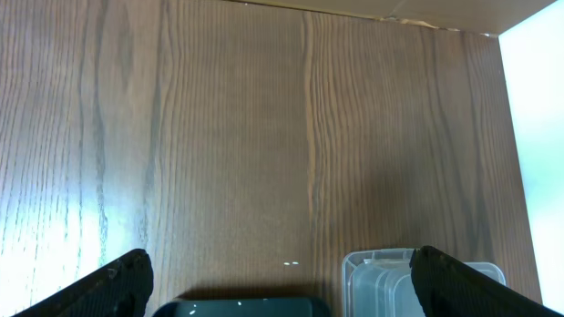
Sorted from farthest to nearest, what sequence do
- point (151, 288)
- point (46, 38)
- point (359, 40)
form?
point (359, 40), point (46, 38), point (151, 288)

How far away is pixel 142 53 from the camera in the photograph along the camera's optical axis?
0.367m

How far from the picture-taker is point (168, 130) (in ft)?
1.169

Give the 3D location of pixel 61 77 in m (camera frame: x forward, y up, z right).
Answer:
(0.340, 0.094, -0.257)

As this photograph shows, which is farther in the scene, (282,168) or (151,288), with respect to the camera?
(282,168)

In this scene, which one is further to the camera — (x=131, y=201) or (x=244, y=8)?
(x=244, y=8)

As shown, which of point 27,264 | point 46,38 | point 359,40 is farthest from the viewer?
point 359,40

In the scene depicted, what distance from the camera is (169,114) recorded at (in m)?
0.360

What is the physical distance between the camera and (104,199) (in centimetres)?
32.7

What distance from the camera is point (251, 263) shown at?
350mm

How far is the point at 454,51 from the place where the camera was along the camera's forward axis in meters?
0.483

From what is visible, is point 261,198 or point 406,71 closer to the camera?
point 261,198

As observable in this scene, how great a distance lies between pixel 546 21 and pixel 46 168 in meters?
0.691

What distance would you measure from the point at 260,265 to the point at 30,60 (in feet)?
1.172

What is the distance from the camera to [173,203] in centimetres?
34.3

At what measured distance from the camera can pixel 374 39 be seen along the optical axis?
45.1cm

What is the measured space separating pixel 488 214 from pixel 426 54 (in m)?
0.263

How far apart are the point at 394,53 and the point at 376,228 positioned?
0.267 metres

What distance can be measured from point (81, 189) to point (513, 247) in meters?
0.588

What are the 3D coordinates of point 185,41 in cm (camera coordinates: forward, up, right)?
(38.2, 15.2, -12.5)

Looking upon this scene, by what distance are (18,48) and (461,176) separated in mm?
601

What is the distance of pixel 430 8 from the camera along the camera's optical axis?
0.441 metres

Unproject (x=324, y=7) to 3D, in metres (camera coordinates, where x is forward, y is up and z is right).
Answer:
(0.432, 0.221, 0.063)
